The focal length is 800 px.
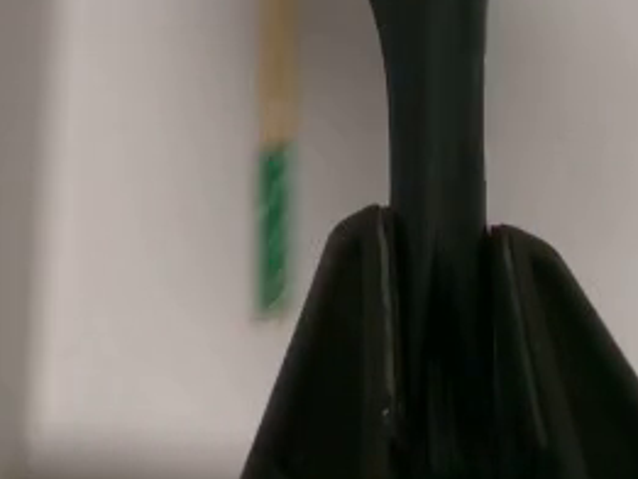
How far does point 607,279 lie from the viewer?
0.341 metres

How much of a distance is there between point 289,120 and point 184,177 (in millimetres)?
53

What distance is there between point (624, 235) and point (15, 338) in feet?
0.865

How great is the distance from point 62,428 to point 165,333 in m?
0.061

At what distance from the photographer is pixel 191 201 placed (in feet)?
1.193

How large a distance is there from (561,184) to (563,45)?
0.059 meters

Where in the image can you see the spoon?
(424, 123)

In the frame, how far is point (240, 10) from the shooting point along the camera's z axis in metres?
0.352

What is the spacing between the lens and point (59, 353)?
1.193ft

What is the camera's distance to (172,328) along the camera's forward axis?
0.366 metres

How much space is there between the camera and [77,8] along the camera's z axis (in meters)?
0.355

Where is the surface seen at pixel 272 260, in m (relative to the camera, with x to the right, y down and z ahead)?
(-0.019, 0.009, 0.355)

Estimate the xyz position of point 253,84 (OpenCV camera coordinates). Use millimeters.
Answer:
(-28, -68, 356)

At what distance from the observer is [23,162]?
34.1 cm

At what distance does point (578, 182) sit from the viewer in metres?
0.342
